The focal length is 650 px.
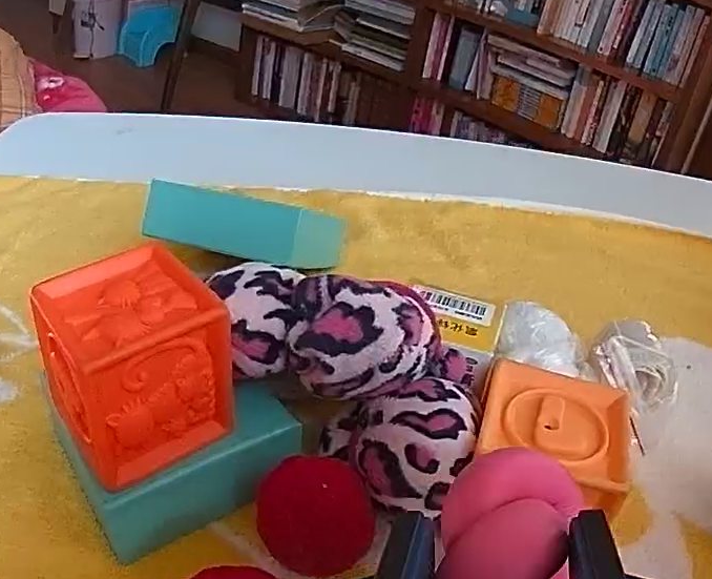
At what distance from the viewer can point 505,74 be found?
1.72 metres

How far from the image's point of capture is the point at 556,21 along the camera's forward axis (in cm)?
156.1

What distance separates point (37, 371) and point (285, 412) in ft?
0.46

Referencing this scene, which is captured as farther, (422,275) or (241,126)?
(241,126)

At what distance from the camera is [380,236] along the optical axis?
0.42m

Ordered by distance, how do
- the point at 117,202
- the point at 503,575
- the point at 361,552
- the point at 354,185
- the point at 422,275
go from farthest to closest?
the point at 354,185 > the point at 117,202 > the point at 422,275 > the point at 361,552 > the point at 503,575

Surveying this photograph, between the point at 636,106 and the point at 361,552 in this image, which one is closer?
the point at 361,552

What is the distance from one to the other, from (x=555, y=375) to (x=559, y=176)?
37.2cm

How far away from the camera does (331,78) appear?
214.8 centimetres

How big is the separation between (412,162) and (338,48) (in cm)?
164.3

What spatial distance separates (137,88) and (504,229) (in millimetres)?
2437

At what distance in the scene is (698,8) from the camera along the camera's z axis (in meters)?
1.29

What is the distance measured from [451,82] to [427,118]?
0.14 meters

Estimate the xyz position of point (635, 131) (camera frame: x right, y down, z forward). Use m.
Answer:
(0.702, -0.424, 1.527)

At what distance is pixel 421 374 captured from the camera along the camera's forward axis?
0.766 ft

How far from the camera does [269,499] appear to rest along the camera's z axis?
0.20 m

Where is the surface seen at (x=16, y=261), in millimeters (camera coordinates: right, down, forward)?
(-216, -23, 367)

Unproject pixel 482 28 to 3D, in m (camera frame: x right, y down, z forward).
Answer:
(0.327, -0.749, 1.718)

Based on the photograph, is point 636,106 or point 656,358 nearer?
point 656,358

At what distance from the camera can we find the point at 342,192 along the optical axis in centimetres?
46.7

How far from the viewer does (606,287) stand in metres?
0.40

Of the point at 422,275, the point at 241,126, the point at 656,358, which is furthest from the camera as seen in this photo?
the point at 241,126

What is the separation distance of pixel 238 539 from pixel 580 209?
0.36m
